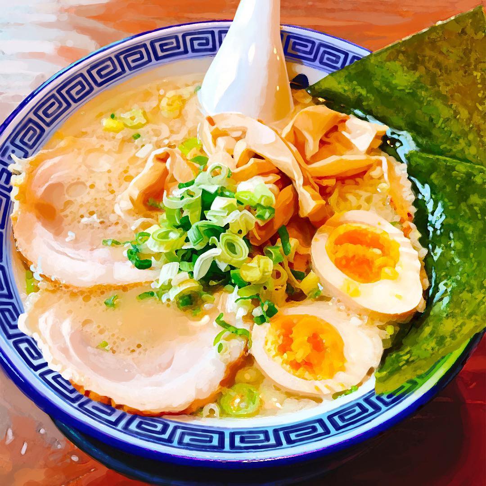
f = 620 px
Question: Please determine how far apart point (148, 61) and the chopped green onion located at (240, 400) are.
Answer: 20.8 centimetres

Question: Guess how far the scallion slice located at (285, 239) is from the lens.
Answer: 28.2 centimetres

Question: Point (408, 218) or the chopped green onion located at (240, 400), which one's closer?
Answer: the chopped green onion located at (240, 400)

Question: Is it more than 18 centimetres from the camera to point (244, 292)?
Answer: yep

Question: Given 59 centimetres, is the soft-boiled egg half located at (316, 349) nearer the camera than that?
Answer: yep

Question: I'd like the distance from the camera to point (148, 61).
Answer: 36.0 centimetres

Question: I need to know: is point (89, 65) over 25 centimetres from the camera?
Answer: yep

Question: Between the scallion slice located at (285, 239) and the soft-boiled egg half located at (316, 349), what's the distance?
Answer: 5.4 centimetres

